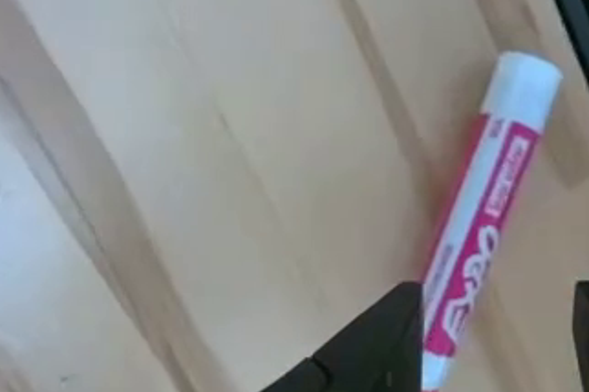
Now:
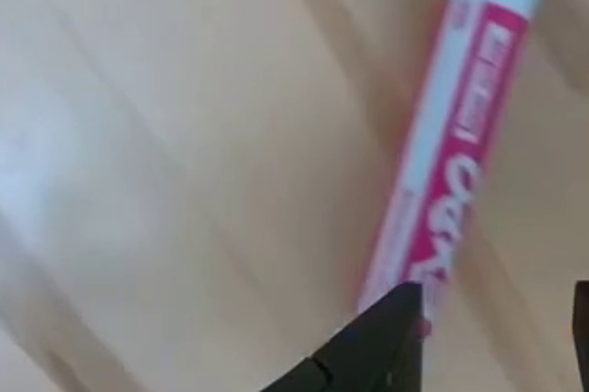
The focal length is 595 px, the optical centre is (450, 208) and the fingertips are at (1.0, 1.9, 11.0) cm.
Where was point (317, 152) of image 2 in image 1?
[380, 214]
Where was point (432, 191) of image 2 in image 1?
[466, 249]
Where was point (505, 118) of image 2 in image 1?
[518, 200]
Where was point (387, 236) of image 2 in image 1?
[431, 279]
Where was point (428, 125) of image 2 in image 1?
[466, 202]
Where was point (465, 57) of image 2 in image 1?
[497, 158]
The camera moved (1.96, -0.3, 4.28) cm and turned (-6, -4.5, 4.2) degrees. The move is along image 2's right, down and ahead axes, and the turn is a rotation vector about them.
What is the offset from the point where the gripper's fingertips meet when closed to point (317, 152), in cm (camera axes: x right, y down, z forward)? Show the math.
Same point in image 1: (380, 214)
Lens distortion: small
With the camera's turn undone = (380, 214) rotated by (6, 4.5, -4.2) degrees = (425, 155)
Parallax in x = 425 − 317 = 108 px
Pixels from centre = 425 − 450 = -25 px
Depth = (focal length × move right − pixels from centre × move ahead) ÷ parallax = (595 × 1.96 − (-25) × 4.28) ÷ 108 = (1166.2 − (-107)) ÷ 108 = 1273.2 ÷ 108 = 11.8 cm
Right of the camera = (x − centre x) × depth ÷ focal length = (317 − 450) × 11.8 ÷ 595 = -2.6 cm
Down from the camera = (y − centre y) × depth ÷ focal length = (152 − 208) × 11.8 ÷ 595 = -1.1 cm
From the fingertips = (right, down, depth) − fingertips = (-2.6, -1.1, 11.8) − (1.0, 1.9, 11.0) = (-3.6, -3.0, 0.8) cm
Is that point where the fingertips would close? no
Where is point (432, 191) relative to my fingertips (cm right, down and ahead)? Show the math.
Same point in image 1: (466, 249)
Lens distortion: small
With the camera's turn undone = (466, 249) rotated by (6, 4.5, -4.2) degrees = (514, 184)
Parallax in x = 514 − 432 = 82 px
Pixels from centre = 514 − 450 = 64 px
Depth = (focal length × move right − pixels from centre × move ahead) ÷ parallax = (595 × 1.96 − 64 × 4.28) ÷ 82 = (1166.2 − 273.92) ÷ 82 = 892.28 ÷ 82 = 10.9 cm
Right of the camera = (x − centre x) × depth ÷ focal length = (432 − 450) × 10.9 ÷ 595 = -0.3 cm
Down from the camera = (y − centre y) × depth ÷ focal length = (191 − 208) × 10.9 ÷ 595 = -0.3 cm
From the fingertips = (right, down, depth) − fingertips = (-0.3, -0.3, 10.9) − (1.0, 1.9, 11.0) = (-1.3, -2.2, -0.1) cm
Is that point where the fingertips would close? no
